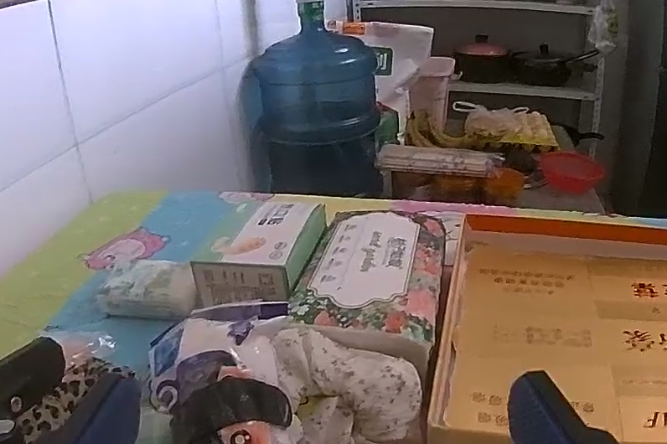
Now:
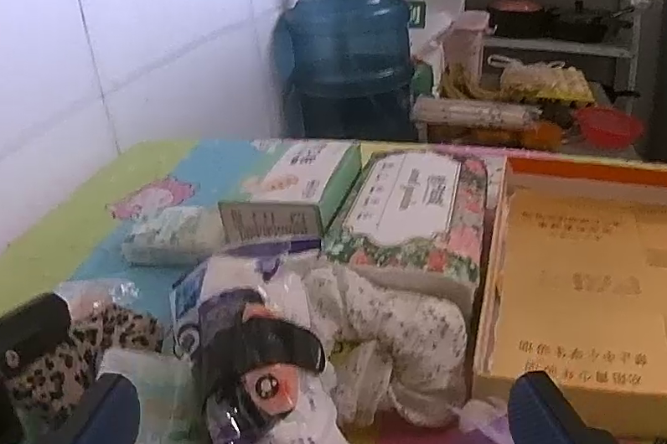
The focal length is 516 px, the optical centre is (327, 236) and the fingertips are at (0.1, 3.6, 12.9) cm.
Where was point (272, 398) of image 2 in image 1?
out of view
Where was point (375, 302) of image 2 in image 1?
[338, 362]
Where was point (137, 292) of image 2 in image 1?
[115, 345]
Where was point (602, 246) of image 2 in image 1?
[555, 300]
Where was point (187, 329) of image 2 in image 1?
[166, 386]
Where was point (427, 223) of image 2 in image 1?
[386, 285]
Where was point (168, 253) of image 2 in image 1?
[142, 305]
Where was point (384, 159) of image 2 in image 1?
[347, 220]
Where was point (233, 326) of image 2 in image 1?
[209, 385]
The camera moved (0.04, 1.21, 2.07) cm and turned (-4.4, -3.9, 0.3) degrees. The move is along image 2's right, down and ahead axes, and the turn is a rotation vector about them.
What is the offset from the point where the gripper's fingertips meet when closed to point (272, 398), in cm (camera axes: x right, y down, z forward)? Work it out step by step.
Match in image 1: out of view, so can't triangulate
Depth ≈ 16.7 cm
Right of the camera ≈ -1.8 cm
Down from the camera ≈ 5.5 cm
Offset = (right, down, depth) − fingertips = (-1.8, 5.5, 16.7) − (0.1, 3.6, 12.9) = (-1.9, 1.9, 3.8) cm
Is that point where the fingertips would close? no
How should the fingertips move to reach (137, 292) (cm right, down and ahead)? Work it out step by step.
Match in image 1: (115, 345)
Lens distortion: too large to triangulate
Depth ≈ 34.1 cm
Right of the camera ≈ -13.2 cm
Down from the camera ≈ 3.9 cm
Offset = (right, down, depth) − fingertips = (-13.2, 3.9, 34.1) − (0.1, 3.6, 12.9) = (-13.3, 0.3, 21.2) cm
Is that point where the fingertips would close? no
